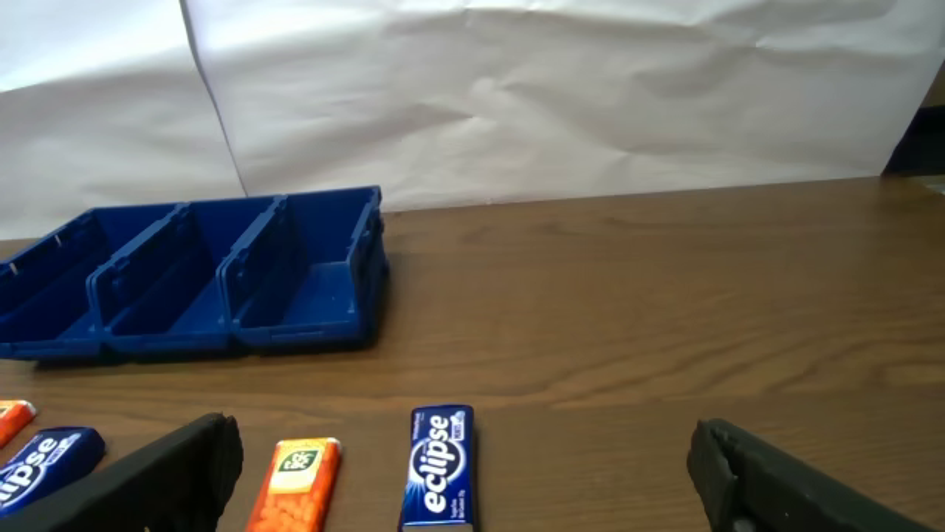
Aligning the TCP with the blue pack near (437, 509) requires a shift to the left.
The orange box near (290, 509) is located 20.5 centimeters from the end effector's fingertips.
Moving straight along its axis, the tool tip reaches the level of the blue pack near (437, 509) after 8.3 centimeters.
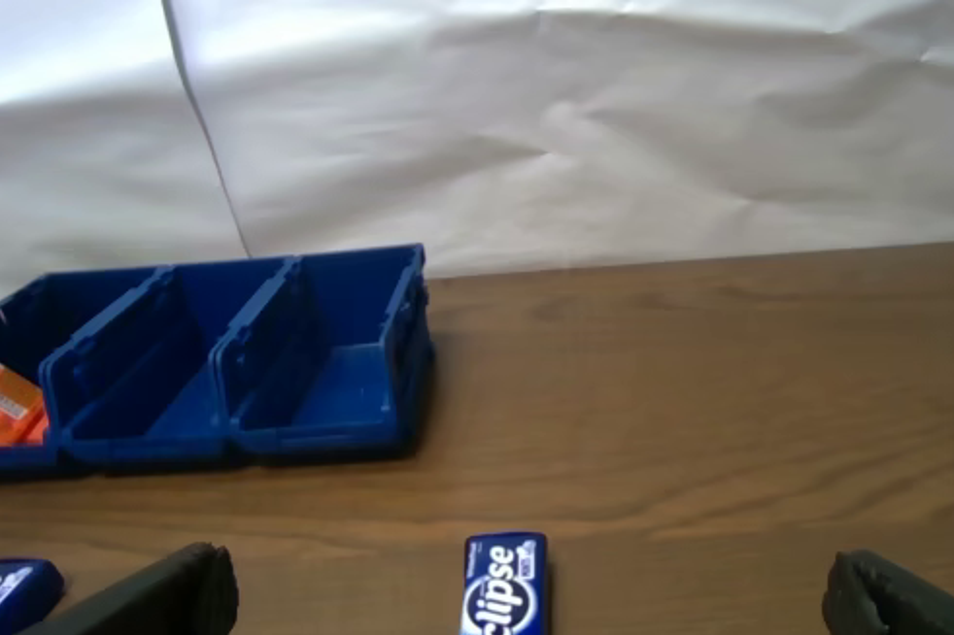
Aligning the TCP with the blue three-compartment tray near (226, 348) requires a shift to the left.
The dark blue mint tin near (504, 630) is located 17.9 centimeters from the end effector's fingertips.
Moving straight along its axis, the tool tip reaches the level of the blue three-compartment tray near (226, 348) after 23.6 centimeters.
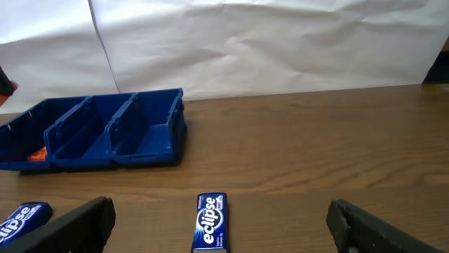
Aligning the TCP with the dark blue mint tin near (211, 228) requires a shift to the left.
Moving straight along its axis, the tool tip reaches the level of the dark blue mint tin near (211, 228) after 10.1 centimeters.
